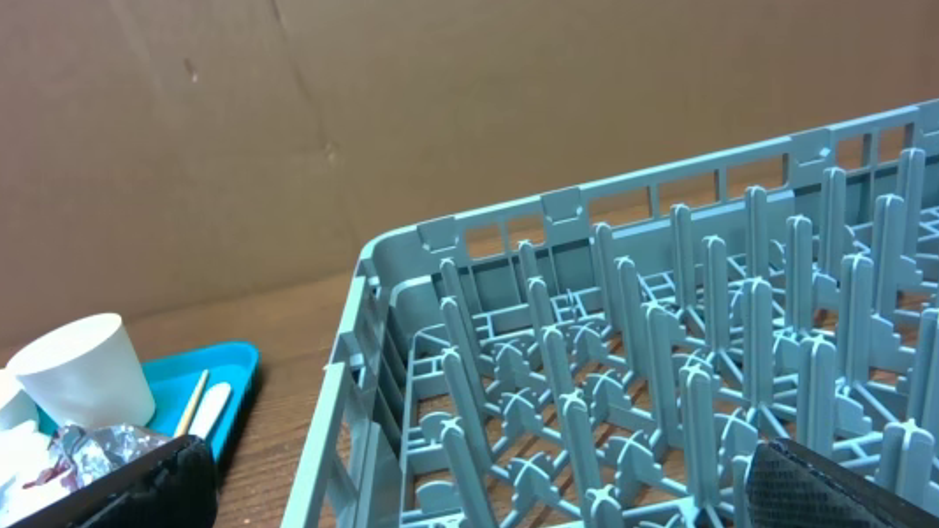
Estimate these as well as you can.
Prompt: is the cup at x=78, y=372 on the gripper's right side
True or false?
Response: False.

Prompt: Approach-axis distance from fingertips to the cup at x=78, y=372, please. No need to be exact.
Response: 25 cm more.

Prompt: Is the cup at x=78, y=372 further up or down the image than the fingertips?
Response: The cup at x=78, y=372 is further up in the image.

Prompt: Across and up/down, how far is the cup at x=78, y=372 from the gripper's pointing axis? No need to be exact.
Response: Shift 28 cm to the left and 16 cm down.

